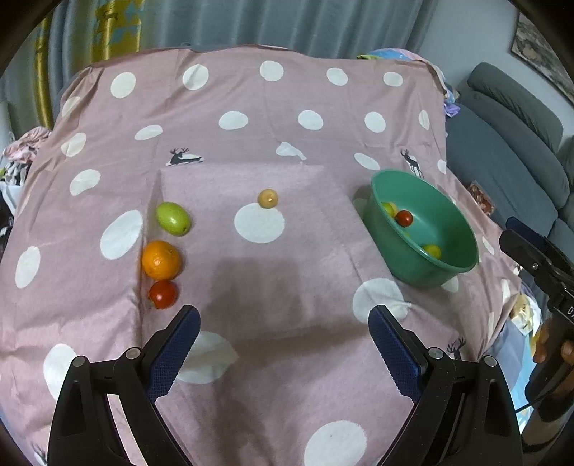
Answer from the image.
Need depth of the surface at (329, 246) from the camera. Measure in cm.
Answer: 27.8 centimetres from the camera.
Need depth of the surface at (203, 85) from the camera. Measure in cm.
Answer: 41.4 centimetres from the camera.
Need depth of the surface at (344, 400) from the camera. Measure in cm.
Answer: 16.9 centimetres from the camera.
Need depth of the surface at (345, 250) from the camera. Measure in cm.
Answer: 27.3 centimetres from the camera.
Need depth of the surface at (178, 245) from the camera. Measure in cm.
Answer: 24.7 centimetres from the camera.
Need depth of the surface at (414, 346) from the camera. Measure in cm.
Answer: 7.1 centimetres from the camera.
